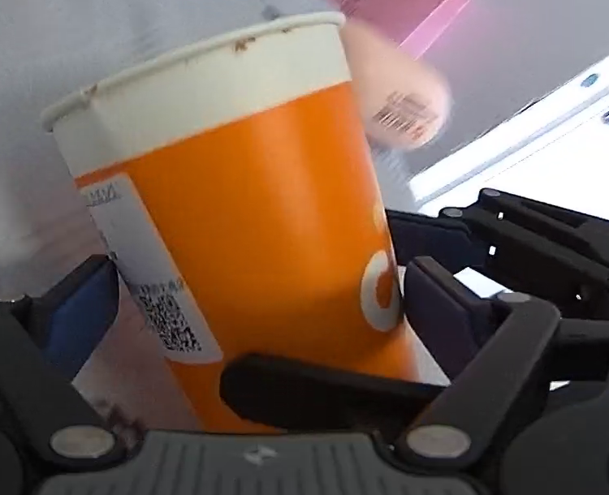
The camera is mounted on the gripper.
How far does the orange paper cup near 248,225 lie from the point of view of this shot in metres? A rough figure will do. 0.12
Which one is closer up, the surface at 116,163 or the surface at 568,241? surface at 116,163
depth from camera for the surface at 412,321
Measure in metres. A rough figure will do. 0.14
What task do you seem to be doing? Gripping a paper cup
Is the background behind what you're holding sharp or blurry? The background looks blurry.
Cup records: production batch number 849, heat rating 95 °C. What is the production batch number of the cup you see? 849
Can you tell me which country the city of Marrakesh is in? Marrakesh is in Morocco.
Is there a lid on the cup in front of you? No, there's no lid.
